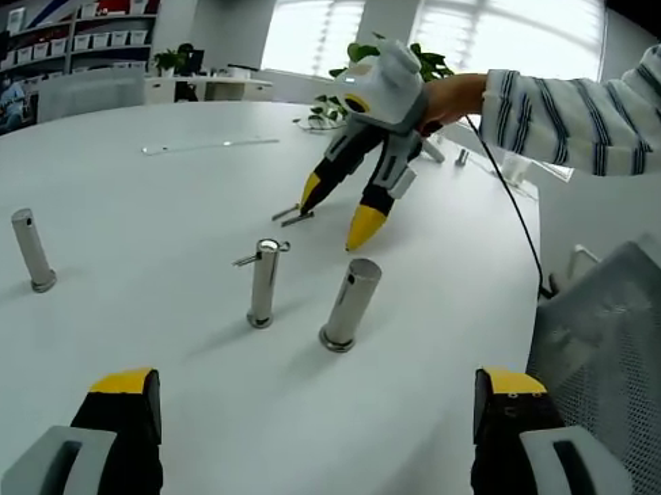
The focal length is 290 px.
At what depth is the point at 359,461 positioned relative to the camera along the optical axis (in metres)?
0.12

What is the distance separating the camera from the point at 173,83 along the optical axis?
6.965ft

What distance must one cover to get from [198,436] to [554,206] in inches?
100.04

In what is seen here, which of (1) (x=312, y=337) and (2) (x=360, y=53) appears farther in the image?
(2) (x=360, y=53)

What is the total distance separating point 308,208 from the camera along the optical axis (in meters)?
0.33

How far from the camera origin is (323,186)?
31.7 cm

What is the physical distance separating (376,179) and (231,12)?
213.50 inches

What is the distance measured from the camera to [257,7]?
3181 millimetres

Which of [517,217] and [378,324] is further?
[517,217]

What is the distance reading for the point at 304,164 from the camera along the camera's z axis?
19.50 inches

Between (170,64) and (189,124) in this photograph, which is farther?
(170,64)

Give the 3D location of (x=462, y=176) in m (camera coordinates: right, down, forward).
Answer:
(0.406, -0.215, 0.801)

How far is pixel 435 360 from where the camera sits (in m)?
0.20

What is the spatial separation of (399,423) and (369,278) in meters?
0.09

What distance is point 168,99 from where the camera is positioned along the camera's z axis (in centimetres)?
218.1

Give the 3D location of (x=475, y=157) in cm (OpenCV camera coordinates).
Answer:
(81.7, -49.7, 141.1)

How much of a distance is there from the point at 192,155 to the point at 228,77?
9.968 feet

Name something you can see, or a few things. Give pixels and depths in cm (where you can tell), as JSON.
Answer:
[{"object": "pins", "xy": [348, 304], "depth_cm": 16.7}, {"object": "striped sleeve", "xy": [619, 95]}]
